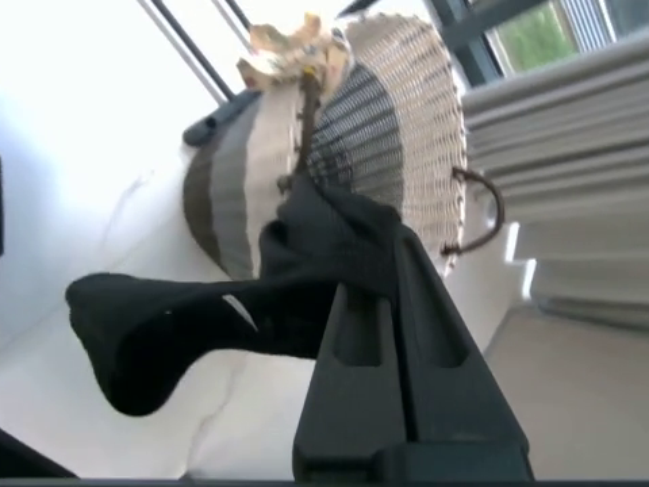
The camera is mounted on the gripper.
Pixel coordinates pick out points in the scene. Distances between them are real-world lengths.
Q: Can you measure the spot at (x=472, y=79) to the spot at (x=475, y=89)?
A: Approximately 3.8 in
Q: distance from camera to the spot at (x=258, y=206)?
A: Approximately 24.4 in
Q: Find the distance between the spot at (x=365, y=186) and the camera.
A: Approximately 35.5 in
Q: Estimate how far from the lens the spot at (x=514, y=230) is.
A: Approximately 56.1 in
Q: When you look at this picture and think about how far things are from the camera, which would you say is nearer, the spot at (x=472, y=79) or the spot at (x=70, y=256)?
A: The spot at (x=70, y=256)
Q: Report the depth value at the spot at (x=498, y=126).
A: Approximately 45.7 in
